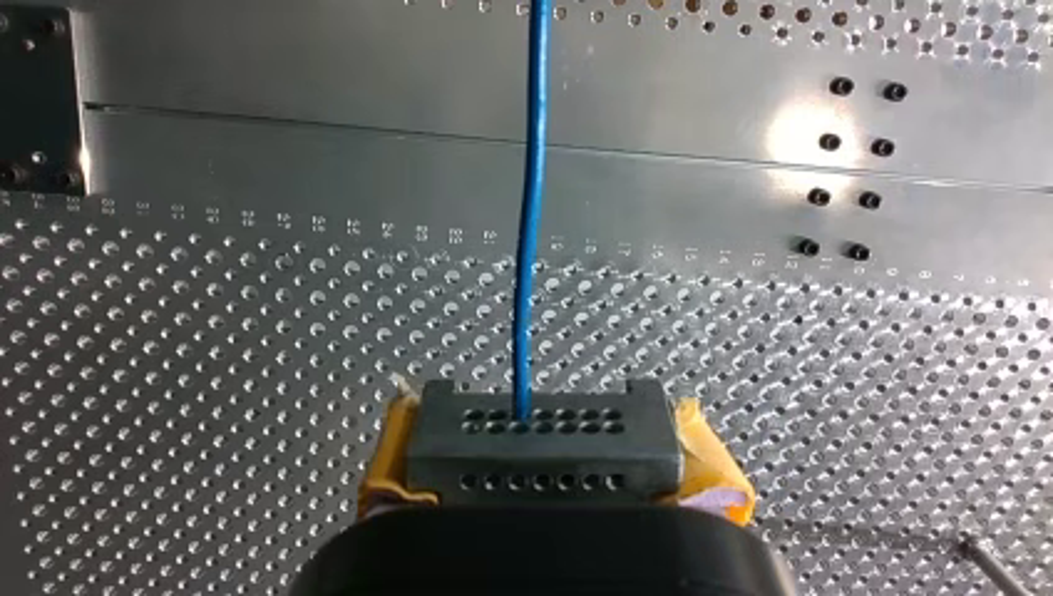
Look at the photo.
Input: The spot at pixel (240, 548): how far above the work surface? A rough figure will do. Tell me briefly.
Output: Its height is 0 mm.
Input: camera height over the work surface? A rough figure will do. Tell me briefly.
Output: It's 432 mm up.
